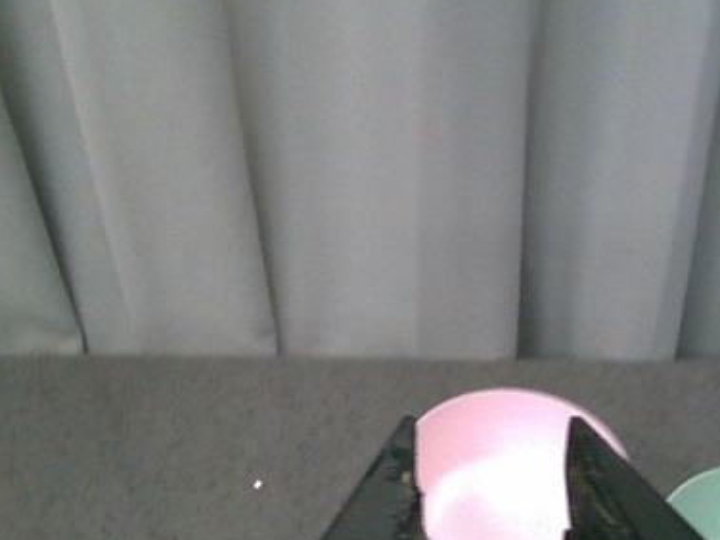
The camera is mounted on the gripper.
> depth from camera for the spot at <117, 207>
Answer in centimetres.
48.0 centimeters
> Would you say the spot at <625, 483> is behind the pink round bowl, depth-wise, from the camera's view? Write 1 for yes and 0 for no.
0
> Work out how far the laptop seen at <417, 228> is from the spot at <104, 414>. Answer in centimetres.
I can't tell, because I don't see any laptop.
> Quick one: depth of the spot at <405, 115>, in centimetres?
43.4 centimeters
